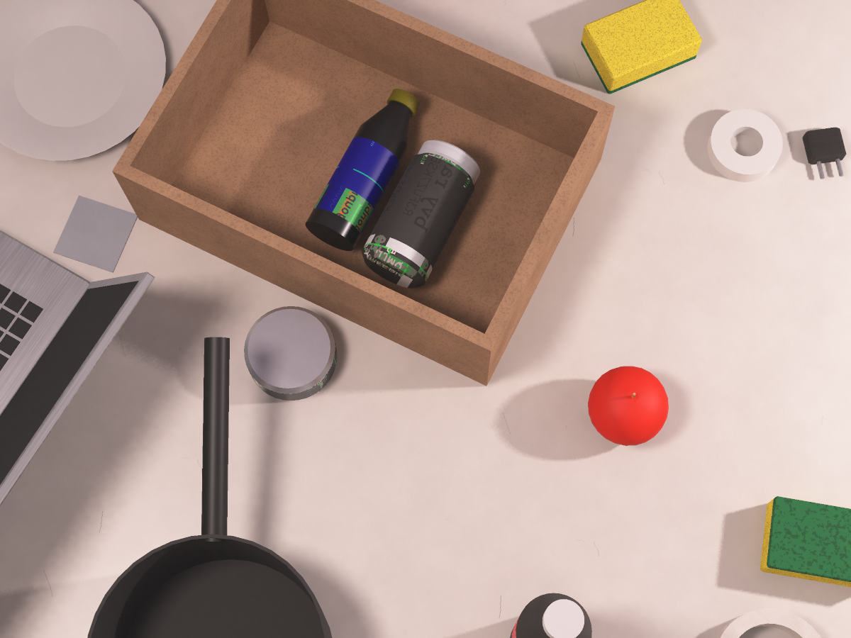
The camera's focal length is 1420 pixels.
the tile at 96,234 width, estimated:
0.2 feet
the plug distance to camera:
4.6 feet
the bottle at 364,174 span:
0.6 feet
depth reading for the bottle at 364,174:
4.4 feet
